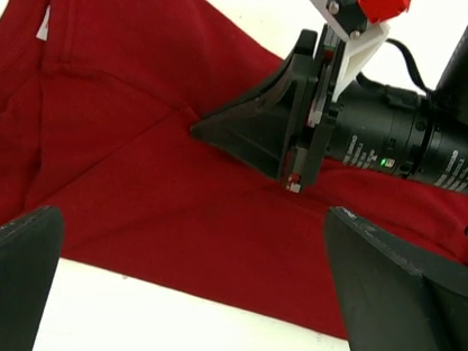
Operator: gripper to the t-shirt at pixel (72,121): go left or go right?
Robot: left
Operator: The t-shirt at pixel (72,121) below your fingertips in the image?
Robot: no
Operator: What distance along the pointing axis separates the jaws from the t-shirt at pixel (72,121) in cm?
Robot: around 14.4 cm
